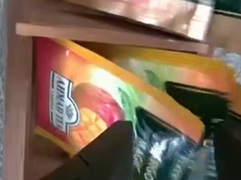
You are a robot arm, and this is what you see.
What's the distance from my viewpoint to the spot at (105, 97)?

11.8 cm.

depth check: the spot at (88, 153) vs the spot at (33, 55), which is farther

The spot at (33, 55).

Depth to the spot at (167, 171), please.

11.6 cm.

How far back from the lens is the spot at (59, 138)?

13.5 cm.

